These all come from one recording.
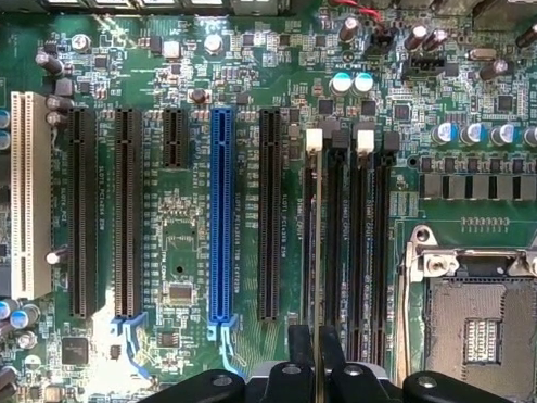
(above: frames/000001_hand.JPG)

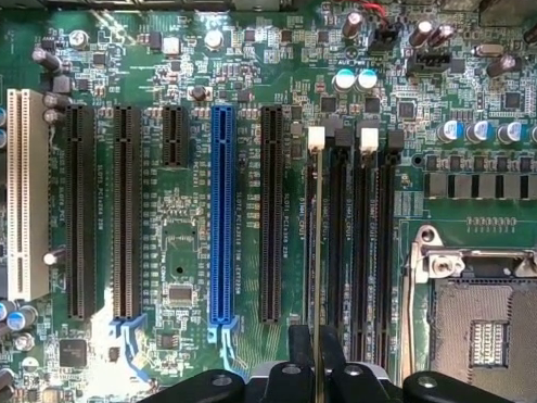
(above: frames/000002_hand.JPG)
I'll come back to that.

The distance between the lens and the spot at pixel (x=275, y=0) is 17.4 cm.
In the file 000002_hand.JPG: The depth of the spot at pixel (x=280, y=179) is 17.9 cm.
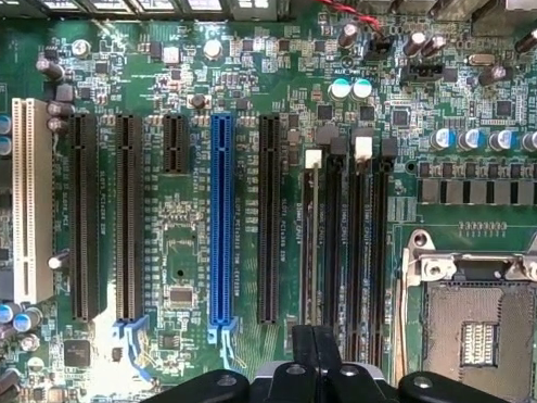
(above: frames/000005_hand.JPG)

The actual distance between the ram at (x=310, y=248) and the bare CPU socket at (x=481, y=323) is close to 8.4 cm.
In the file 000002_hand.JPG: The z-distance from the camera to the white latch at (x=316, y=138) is 16.5 cm.
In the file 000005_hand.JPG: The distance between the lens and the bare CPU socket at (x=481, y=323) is 18.7 cm.
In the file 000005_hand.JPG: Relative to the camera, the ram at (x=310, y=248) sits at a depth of 18.8 cm.
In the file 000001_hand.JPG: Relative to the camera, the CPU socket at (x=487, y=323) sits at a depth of 18.5 cm.
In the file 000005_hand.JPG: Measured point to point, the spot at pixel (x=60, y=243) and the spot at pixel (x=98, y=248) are 1.8 cm apart.
